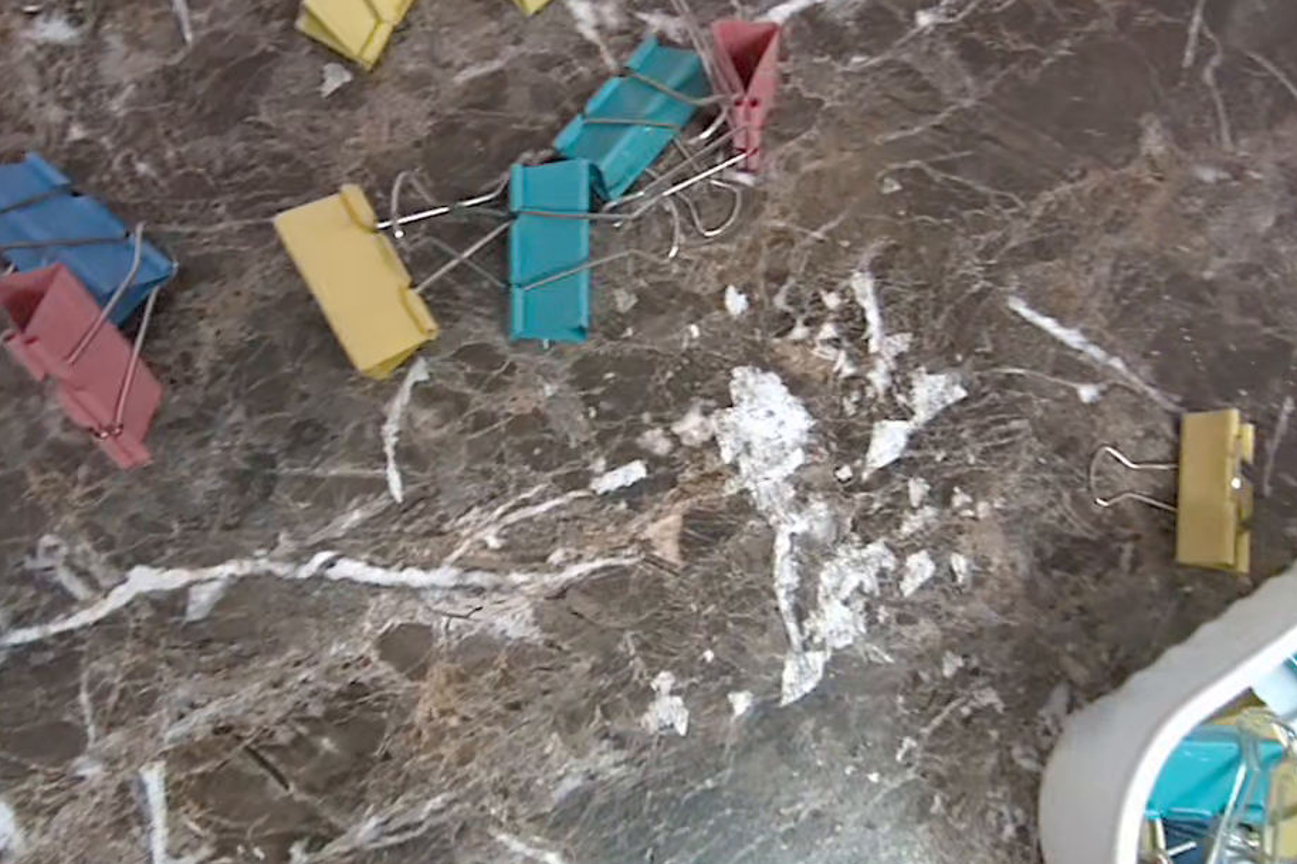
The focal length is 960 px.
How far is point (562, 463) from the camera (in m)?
0.304
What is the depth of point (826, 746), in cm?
30.8
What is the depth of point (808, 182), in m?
0.333
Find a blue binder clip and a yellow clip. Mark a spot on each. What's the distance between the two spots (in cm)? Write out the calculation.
Blue binder clip: pixel (552, 190), depth ≈ 30.1 cm
Yellow clip: pixel (334, 243), depth ≈ 28.2 cm
Offset in the image plane ≈ 6.4 cm
Depth offset = 30.1 - 28.2 = 1.9 cm
Distance = sqrt(offset in the image plane^2 + depth offset^2) = sqrt(6.4^2 + 1.9^2) = 6.7 cm
